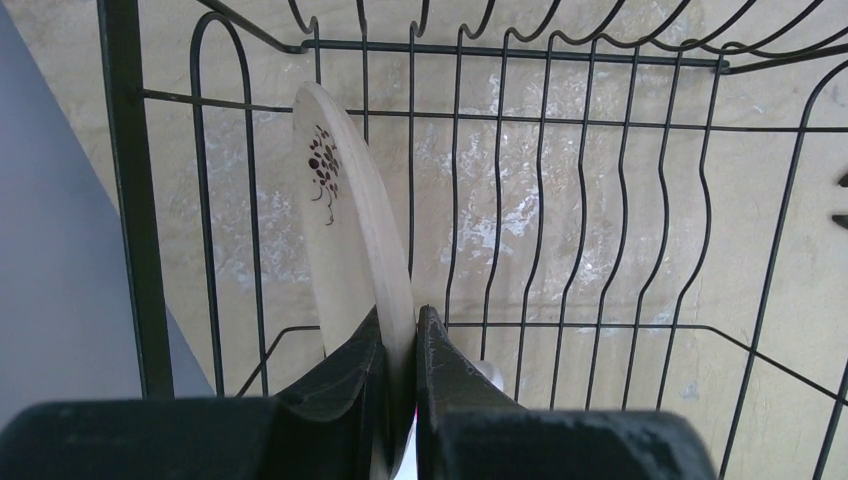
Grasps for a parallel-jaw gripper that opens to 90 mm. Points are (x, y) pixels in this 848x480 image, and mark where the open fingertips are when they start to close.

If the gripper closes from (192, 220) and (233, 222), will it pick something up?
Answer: Yes

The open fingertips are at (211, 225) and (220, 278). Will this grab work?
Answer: No

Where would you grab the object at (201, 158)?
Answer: [[190, 206], [233, 209]]

